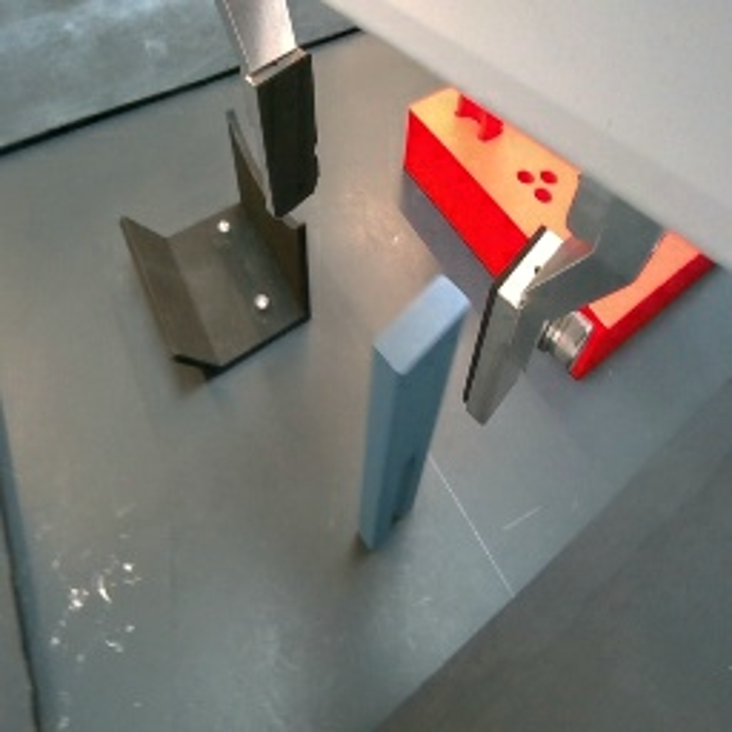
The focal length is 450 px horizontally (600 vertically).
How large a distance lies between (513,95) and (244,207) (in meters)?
0.356

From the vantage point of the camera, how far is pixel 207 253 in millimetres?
375

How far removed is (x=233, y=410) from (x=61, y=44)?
0.359 meters

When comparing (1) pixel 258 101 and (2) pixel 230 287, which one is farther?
(2) pixel 230 287

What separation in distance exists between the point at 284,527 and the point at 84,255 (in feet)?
0.840

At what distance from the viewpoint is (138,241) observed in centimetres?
34.1

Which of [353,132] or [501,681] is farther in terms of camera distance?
[353,132]

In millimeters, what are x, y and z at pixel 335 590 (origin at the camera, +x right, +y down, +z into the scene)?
(-13, 101, 267)

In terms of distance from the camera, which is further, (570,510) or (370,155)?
(370,155)

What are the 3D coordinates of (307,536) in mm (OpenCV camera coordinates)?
(-32, 81, 281)

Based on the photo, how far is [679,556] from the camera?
235mm

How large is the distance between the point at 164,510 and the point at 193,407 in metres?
0.058

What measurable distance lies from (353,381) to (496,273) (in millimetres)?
146

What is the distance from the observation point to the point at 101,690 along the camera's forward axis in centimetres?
24.0

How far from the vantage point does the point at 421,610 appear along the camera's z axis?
0.866ft

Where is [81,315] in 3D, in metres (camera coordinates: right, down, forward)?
(-0.219, -0.030, 0.350)

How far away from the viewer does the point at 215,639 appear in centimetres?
25.3

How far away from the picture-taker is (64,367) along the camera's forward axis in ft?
1.078

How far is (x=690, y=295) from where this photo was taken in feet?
1.255

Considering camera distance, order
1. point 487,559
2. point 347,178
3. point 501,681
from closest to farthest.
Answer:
point 501,681, point 487,559, point 347,178

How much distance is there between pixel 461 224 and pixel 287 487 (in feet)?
0.760

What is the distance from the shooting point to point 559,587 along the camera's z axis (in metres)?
0.254

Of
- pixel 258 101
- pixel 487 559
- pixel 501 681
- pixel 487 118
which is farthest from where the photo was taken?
pixel 487 118
